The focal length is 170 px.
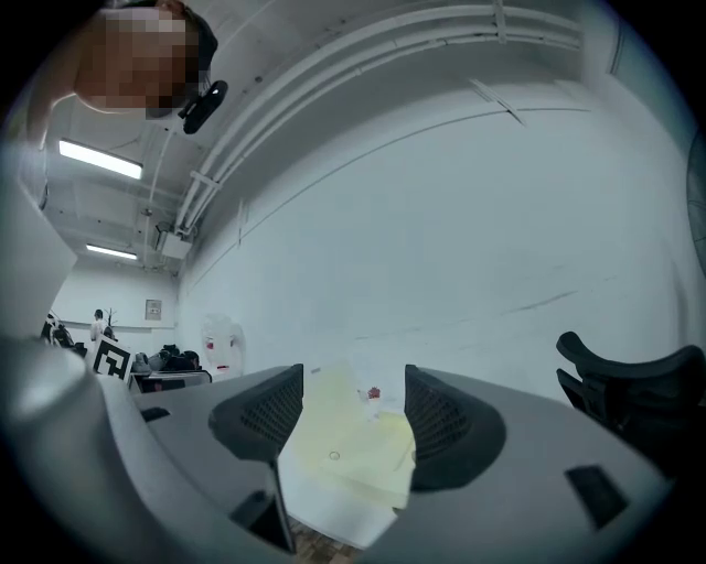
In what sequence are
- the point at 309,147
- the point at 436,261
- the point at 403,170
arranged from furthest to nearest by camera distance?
the point at 309,147 → the point at 403,170 → the point at 436,261

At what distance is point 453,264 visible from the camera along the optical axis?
0.62 metres

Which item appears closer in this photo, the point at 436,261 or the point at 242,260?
the point at 436,261

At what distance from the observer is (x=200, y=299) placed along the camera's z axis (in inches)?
79.16

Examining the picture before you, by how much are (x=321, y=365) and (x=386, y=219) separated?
0.84 meters

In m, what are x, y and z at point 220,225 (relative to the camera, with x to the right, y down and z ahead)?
(-1.847, -0.806, 1.895)

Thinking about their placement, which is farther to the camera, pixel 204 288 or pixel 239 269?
pixel 204 288

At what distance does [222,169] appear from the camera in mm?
1206

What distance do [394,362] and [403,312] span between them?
227 millimetres

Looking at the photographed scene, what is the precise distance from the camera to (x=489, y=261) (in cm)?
55.3

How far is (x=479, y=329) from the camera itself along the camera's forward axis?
1.764ft

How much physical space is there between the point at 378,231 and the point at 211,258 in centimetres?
238.1

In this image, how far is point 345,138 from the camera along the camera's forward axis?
1026 millimetres

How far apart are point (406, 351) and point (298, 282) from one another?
731 mm

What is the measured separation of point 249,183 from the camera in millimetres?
1618

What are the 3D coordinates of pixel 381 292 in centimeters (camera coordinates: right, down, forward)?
(13.1, 4.4, 75.6)

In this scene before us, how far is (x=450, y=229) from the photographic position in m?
0.64
